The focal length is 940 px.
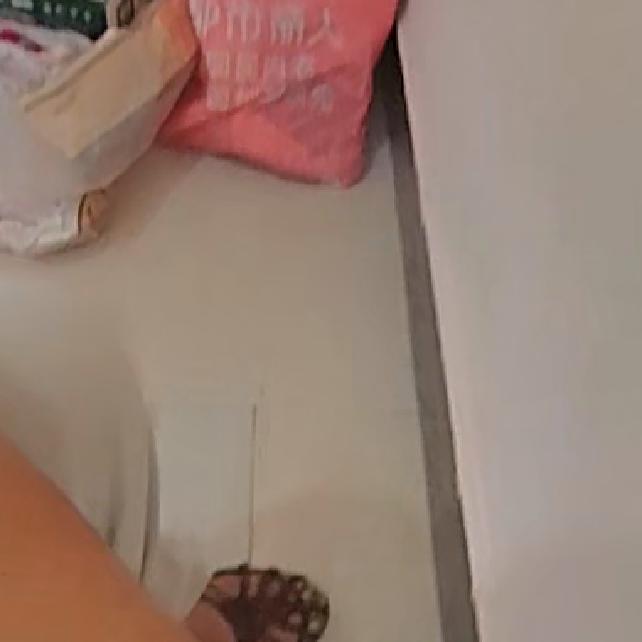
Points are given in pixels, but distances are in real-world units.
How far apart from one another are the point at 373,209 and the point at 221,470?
0.359m

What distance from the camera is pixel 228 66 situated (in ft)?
3.138

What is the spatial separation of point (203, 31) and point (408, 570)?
56.6cm

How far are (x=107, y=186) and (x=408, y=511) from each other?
0.430 meters

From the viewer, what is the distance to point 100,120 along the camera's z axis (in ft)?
2.938

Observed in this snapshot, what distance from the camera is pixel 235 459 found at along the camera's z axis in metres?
0.873

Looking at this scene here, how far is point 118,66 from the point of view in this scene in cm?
93.3

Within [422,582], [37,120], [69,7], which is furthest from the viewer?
[69,7]

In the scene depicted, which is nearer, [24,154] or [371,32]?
[24,154]

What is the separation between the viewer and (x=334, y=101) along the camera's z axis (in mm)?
1056

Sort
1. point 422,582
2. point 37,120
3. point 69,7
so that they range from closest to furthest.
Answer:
1. point 422,582
2. point 37,120
3. point 69,7

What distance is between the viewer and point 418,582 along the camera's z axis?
776mm

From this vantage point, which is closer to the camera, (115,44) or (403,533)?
(403,533)

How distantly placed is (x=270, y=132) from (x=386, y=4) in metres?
0.195

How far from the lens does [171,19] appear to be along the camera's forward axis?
0.983 metres

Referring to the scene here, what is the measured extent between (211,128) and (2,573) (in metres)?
0.864

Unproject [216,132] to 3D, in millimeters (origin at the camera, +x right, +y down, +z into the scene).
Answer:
(-116, -209, 1027)

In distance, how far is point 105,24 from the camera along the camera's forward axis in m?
0.958

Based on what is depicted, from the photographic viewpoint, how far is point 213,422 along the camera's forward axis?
880 millimetres

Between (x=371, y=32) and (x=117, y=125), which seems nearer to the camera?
(x=117, y=125)

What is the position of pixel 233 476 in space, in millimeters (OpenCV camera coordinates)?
(-82, 144, 871)

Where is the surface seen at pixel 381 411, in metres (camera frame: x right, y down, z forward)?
(0.057, 0.086, 0.894)

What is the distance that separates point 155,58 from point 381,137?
27.1cm
